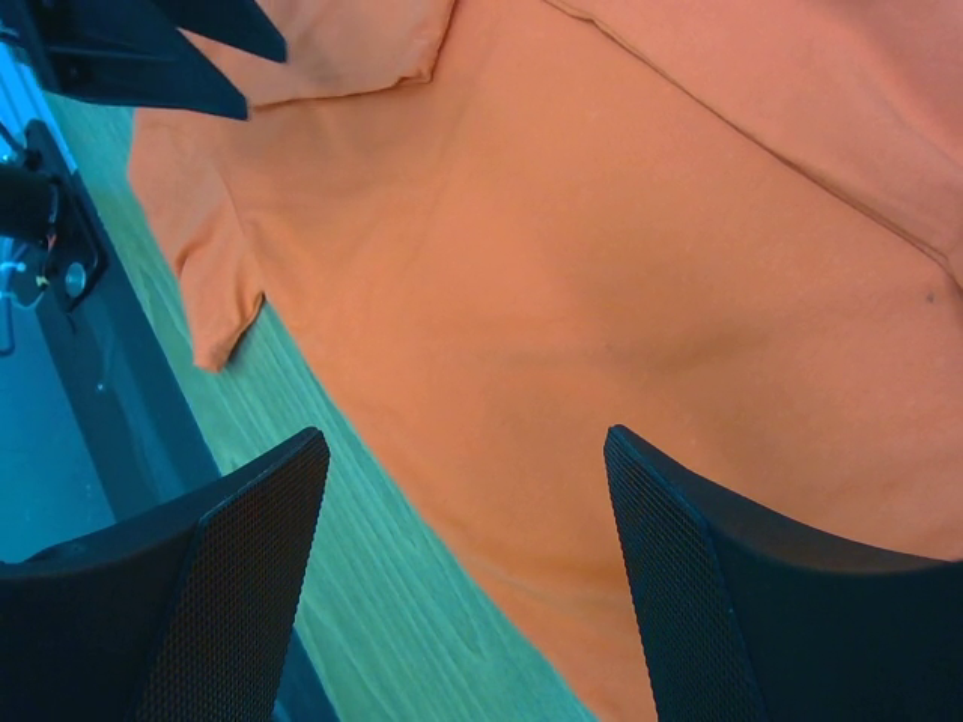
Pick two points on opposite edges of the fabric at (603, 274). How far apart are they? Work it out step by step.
True size ≈ 24.7 cm
Opposite edges: (407, 497), (737, 122)
Size in pixels = √((737 − 407)² + (497 − 122)²) = 500 px
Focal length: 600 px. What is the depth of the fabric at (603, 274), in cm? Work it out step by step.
Distance = focal length × true size / size in pixels = 600 × 24.7 / 500 = 29.6 cm
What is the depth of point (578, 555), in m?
0.28
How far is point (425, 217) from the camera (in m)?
0.34
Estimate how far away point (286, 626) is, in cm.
12.0
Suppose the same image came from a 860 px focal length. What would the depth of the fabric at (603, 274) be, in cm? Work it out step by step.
Distance = focal length × true size / size in pixels = 860 × 24.7 / 500 = 42.5 cm
